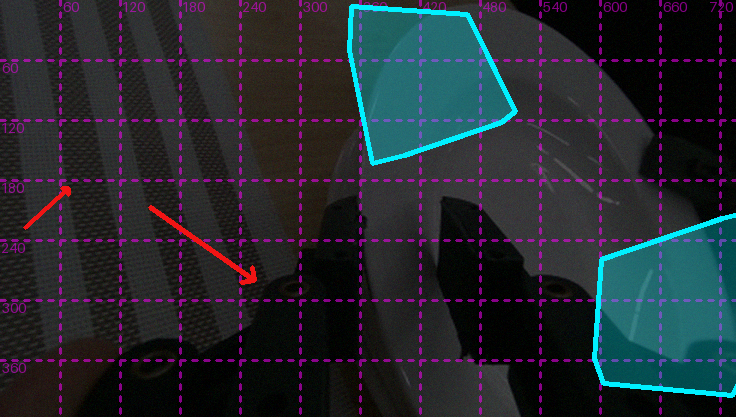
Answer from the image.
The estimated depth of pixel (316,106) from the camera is 22 centimetres.
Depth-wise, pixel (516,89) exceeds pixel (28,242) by 6 centimetres.
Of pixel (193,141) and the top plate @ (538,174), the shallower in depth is pixel (193,141).
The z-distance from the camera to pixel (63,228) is 12 centimetres.
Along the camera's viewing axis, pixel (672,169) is 19 centimetres out.
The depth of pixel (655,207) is 20 centimetres.
